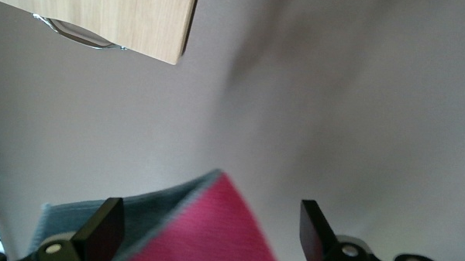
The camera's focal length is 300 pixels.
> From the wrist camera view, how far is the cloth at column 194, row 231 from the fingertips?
Approx. 1.8 centimetres
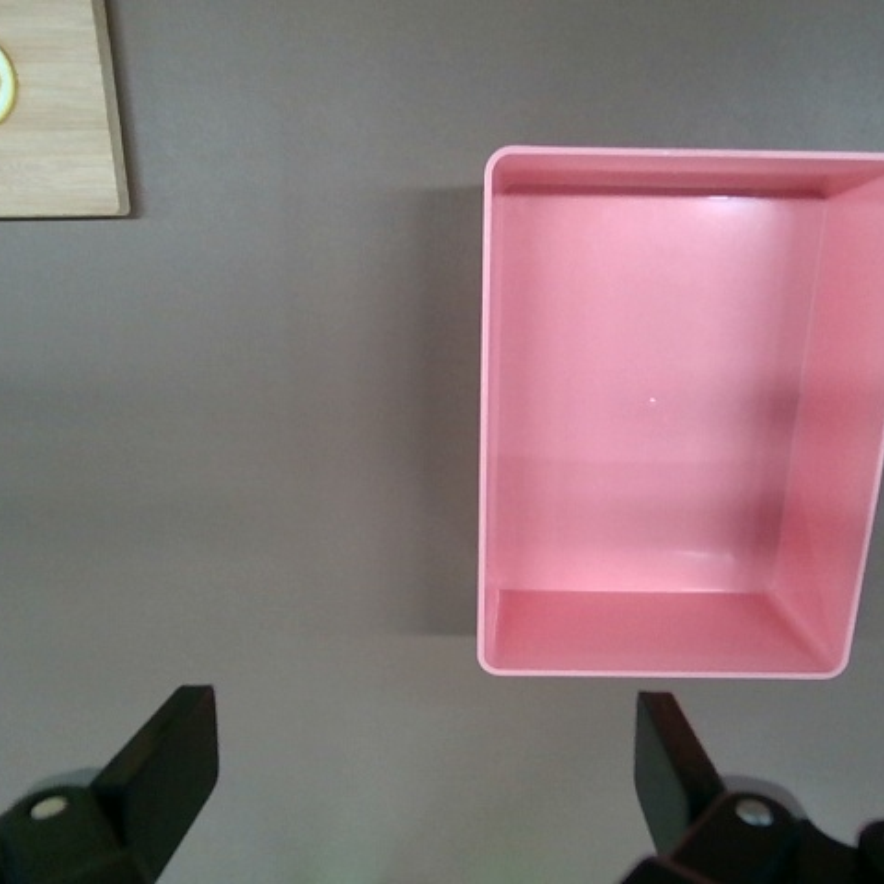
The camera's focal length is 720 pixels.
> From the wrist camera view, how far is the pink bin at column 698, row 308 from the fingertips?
Approx. 40.4 centimetres
